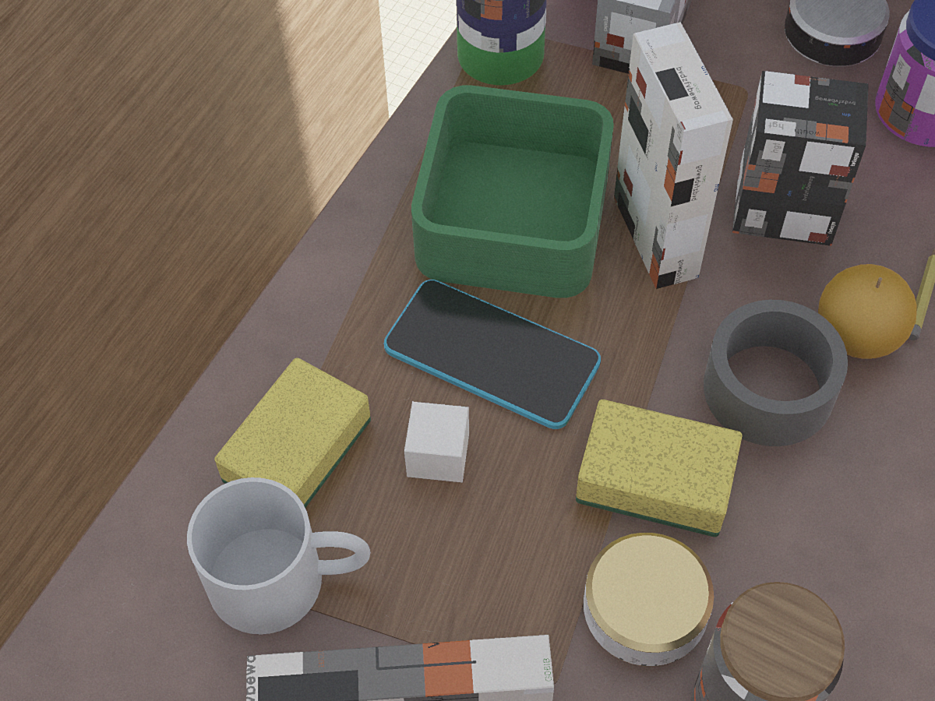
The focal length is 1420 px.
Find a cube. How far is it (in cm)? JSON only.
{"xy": [437, 442], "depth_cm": 99.7}
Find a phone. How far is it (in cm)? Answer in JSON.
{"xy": [493, 354], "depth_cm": 107.3}
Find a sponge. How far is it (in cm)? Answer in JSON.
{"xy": [297, 431], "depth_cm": 100.9}
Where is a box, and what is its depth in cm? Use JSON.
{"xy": [670, 153], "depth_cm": 99.2}
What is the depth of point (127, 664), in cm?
95.8
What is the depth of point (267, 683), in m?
0.901
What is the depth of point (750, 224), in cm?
112.8
